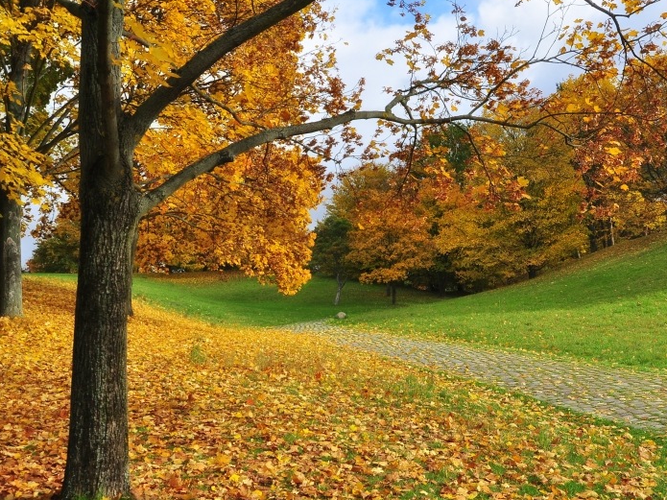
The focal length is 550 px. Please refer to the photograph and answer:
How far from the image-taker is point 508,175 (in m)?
6.68

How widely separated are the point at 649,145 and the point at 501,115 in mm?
1707

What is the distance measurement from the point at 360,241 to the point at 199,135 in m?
26.1

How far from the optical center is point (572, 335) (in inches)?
717

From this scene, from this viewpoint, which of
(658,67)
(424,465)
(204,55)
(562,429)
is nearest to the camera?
(204,55)

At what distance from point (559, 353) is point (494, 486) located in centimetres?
1148

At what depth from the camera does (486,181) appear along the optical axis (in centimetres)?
687

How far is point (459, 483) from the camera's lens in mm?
5738

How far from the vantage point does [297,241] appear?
1656 cm

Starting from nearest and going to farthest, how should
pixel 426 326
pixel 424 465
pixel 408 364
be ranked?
pixel 424 465
pixel 408 364
pixel 426 326

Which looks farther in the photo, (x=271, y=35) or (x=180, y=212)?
(x=180, y=212)

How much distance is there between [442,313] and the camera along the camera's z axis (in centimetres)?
2730

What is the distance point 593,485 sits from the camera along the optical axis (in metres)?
6.02

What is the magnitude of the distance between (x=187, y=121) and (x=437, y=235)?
31.0 meters

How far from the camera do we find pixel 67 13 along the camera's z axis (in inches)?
386

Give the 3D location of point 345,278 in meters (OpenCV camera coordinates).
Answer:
(0.96, 2.16, 41.74)

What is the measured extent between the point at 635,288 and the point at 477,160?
21076 millimetres

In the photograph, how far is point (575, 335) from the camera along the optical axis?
1817cm

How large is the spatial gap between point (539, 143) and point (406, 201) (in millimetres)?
1756

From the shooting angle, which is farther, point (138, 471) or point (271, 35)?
point (271, 35)

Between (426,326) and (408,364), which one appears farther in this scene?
(426,326)

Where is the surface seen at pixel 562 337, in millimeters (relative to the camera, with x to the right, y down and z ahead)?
(7512, 2854, 18049)

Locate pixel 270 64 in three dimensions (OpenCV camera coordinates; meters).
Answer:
(-1.36, -3.99, 11.89)
